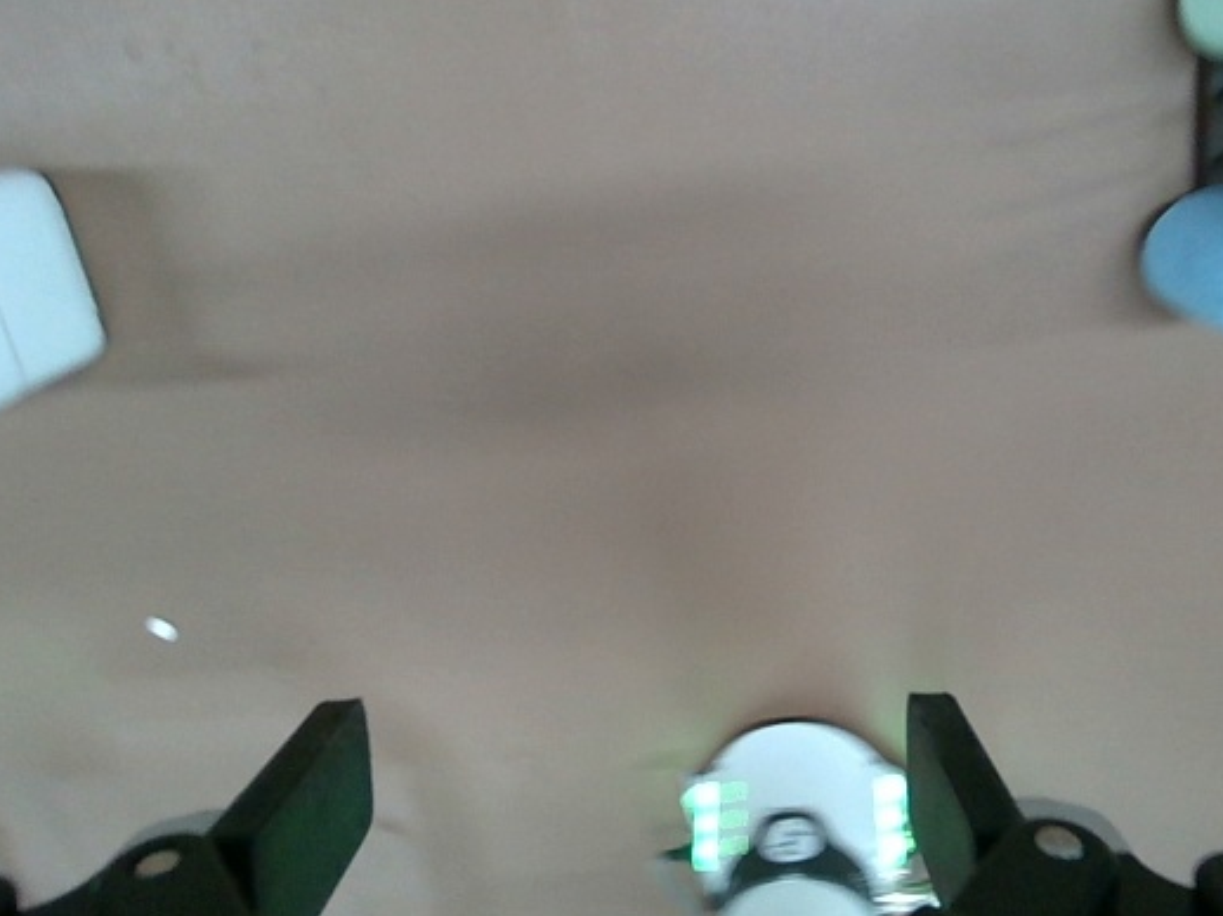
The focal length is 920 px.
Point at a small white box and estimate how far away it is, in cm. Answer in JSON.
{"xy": [20, 326], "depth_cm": 59.8}
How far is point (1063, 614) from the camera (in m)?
0.70
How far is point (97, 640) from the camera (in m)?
0.80
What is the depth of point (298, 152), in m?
0.62
